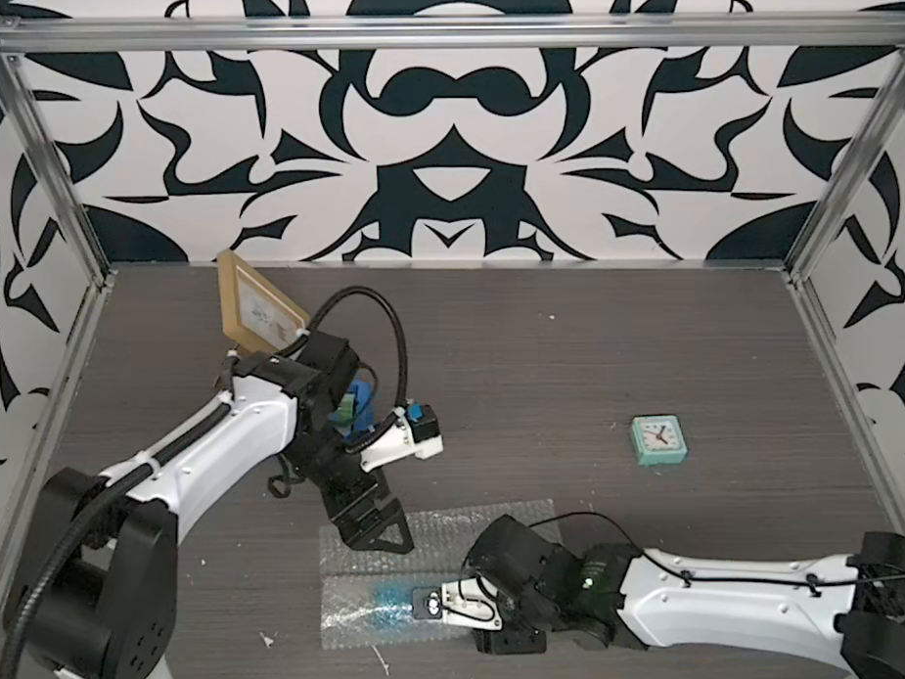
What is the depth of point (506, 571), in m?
0.68
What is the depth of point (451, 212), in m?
1.18
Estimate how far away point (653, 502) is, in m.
0.97
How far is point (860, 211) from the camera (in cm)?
113.4
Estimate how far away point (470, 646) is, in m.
0.85
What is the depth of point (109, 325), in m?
1.18
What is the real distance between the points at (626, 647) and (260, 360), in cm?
39.5
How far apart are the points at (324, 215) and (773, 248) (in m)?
0.76
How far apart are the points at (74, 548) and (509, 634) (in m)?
0.44
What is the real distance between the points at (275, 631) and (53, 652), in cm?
41.8
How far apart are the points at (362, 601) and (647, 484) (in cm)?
41.3
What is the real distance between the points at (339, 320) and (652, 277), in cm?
53.1
